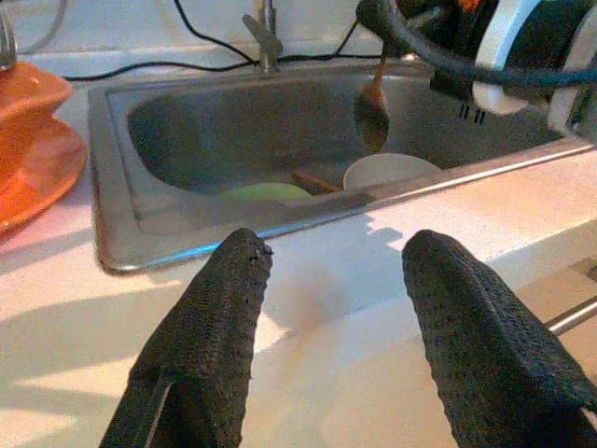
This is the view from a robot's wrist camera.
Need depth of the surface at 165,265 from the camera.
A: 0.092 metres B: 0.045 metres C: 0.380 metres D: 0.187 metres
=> D
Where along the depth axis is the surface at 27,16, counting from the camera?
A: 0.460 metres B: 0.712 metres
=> A
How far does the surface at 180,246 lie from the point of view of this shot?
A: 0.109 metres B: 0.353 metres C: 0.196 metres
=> C
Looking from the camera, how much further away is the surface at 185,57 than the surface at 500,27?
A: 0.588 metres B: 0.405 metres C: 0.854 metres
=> B
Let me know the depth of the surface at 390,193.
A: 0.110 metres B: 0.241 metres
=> B
